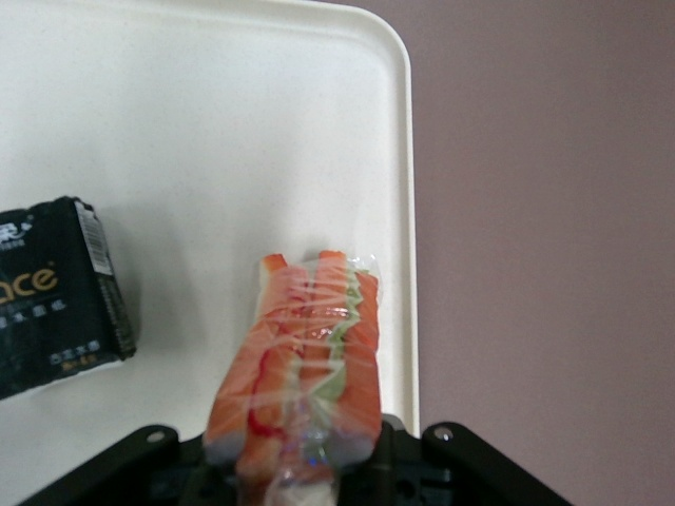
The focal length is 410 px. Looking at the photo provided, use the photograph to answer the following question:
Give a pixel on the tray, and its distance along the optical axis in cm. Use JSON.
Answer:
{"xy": [211, 127], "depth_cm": 21.2}

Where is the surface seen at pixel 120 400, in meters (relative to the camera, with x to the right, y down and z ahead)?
(-0.103, 0.069, 0.188)

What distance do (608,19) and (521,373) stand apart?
0.801ft

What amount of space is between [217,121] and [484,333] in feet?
0.610

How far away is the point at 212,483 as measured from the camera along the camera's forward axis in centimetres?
8.0

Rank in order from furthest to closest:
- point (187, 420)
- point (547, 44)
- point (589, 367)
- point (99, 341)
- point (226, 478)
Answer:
point (547, 44)
point (589, 367)
point (187, 420)
point (99, 341)
point (226, 478)

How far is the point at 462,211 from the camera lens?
235 mm

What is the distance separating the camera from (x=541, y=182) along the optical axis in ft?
0.812

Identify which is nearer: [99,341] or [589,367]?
[99,341]

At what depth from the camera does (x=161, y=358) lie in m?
0.194

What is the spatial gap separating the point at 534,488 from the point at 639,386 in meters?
0.214

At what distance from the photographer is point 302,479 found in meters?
0.090

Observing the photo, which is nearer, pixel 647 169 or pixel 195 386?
pixel 195 386

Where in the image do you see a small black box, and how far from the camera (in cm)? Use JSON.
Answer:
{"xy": [59, 300], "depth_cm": 16.2}

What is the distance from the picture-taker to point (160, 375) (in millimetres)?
193

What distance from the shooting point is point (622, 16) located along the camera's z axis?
0.276 m

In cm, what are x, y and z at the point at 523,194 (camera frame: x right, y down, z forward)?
(10.9, -3.6, 24.4)

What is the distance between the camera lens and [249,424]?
0.320 ft

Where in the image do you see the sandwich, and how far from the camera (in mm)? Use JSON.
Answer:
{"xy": [306, 359], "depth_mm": 114}

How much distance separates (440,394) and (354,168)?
132mm
